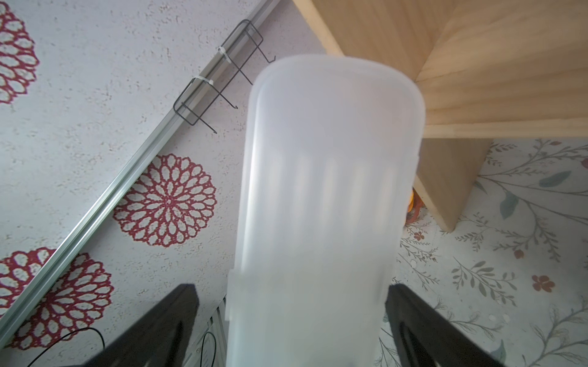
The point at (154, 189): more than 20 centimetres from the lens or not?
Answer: Yes.
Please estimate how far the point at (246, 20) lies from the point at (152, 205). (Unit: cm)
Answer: ~44.1 centimetres.
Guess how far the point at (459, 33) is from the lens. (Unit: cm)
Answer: ~19.5 centimetres.
